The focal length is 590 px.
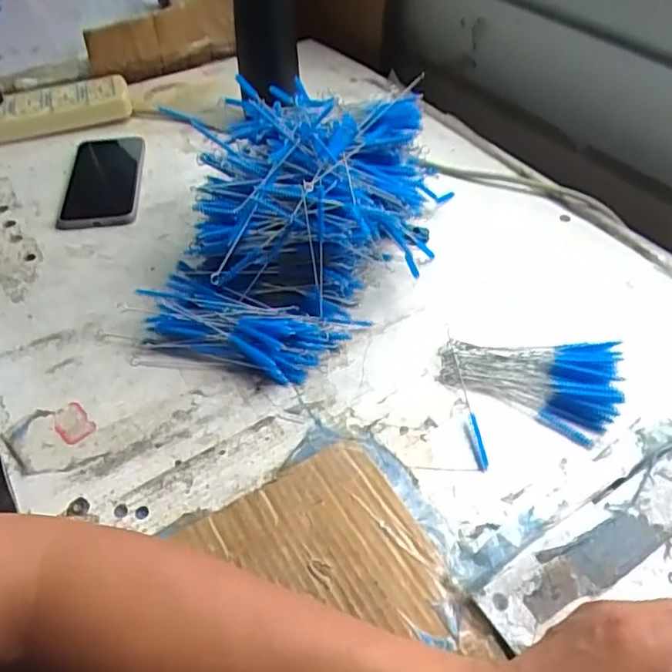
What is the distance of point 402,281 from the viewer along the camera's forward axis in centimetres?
54.7

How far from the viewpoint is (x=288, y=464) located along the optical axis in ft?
1.354

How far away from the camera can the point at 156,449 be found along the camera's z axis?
1.407ft

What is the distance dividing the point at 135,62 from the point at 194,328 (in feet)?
1.910

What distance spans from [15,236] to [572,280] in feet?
1.824

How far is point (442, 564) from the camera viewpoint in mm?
365

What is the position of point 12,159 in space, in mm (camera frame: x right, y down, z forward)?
(-392, -215, 714)

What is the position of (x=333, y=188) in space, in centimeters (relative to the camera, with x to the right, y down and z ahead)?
(-0.2, -11.6, 46.2)

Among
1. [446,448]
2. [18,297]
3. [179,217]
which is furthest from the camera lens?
[179,217]

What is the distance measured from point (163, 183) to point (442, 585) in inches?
21.11

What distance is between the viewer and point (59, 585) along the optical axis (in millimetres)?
288

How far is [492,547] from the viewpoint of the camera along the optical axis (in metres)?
0.375

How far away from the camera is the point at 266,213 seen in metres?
0.473

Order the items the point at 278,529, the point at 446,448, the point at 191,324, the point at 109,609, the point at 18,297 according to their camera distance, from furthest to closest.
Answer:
the point at 18,297, the point at 191,324, the point at 446,448, the point at 278,529, the point at 109,609

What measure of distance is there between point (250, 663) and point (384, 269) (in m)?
0.366

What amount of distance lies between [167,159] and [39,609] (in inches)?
22.00

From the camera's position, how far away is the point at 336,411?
45.0 cm

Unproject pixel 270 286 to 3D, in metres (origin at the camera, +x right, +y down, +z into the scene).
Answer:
(-0.056, -0.043, 0.504)

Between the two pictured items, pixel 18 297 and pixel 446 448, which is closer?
pixel 446 448

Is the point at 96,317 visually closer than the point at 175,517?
No

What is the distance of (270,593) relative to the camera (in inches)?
11.96

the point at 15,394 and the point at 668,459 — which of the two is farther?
the point at 15,394

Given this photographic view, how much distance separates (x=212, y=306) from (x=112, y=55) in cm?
52.1
